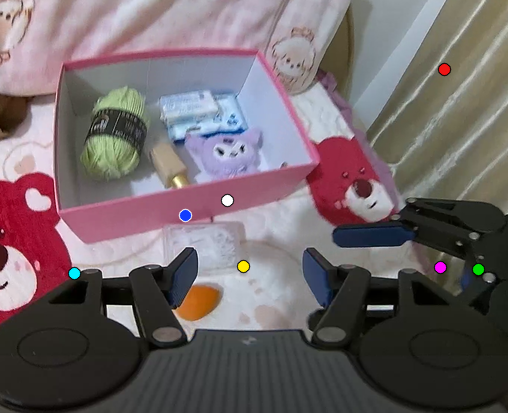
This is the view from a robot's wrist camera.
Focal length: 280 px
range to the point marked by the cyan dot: 269 millimetres.
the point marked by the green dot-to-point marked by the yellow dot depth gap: 210 millimetres.
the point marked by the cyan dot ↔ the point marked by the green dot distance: 375 millimetres.
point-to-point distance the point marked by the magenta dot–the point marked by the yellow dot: 612 millimetres.
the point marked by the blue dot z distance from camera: 316 millimetres.
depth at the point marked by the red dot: 524 millimetres.
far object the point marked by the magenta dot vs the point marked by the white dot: The point marked by the magenta dot.
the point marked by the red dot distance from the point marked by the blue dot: 690 millimetres.
